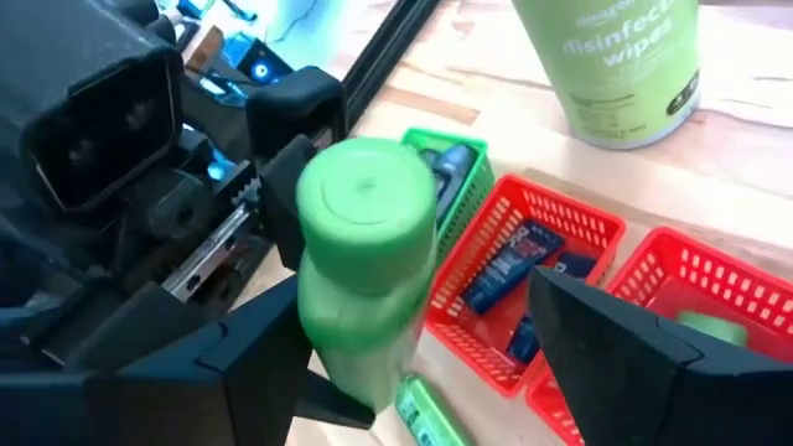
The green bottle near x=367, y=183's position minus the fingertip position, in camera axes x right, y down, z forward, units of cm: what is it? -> (-1.5, -2.5, -4.0)
